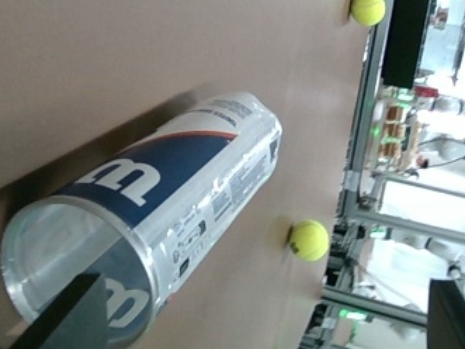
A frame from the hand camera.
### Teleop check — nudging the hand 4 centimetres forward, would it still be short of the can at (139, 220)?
Yes.

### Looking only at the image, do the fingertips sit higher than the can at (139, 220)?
No.

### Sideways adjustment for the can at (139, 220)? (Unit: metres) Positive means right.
-0.060

